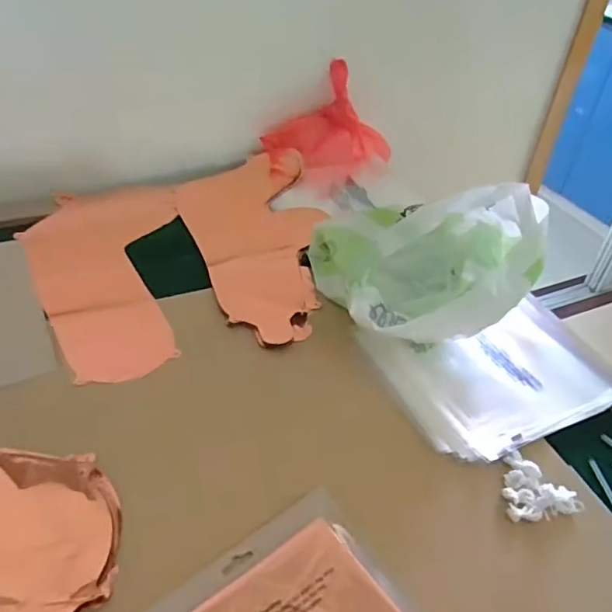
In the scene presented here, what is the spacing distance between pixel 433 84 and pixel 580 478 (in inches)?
44.33

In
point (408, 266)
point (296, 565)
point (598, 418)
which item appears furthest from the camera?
point (408, 266)

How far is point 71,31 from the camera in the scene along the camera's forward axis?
0.816 metres

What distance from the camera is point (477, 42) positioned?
4.329ft

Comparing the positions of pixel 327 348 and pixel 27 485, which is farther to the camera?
pixel 327 348

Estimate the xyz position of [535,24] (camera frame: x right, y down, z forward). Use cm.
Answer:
(50.6, -62.1, 123.7)

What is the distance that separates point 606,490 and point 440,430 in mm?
169

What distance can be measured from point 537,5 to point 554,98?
0.670 feet

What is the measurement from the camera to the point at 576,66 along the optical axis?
1260mm

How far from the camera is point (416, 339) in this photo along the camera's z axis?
2.154 feet

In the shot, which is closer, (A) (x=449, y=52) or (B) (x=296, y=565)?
(B) (x=296, y=565)

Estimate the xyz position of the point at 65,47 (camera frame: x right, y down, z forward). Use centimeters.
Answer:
(-35.1, -37.7, 81.8)

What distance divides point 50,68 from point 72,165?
137 mm

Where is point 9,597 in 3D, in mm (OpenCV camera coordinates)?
(-225, 222, 427)

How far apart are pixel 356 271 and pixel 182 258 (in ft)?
0.878

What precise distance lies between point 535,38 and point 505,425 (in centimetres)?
102.3

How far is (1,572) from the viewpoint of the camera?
44.0 cm

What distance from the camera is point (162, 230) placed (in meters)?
0.851

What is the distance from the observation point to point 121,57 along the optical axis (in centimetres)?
85.7

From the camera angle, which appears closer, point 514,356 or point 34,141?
point 514,356

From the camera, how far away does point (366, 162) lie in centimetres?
97.7

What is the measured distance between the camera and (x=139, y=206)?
89.7 cm

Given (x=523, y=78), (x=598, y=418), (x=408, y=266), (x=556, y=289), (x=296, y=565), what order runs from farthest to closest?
(x=556, y=289) → (x=523, y=78) → (x=408, y=266) → (x=598, y=418) → (x=296, y=565)
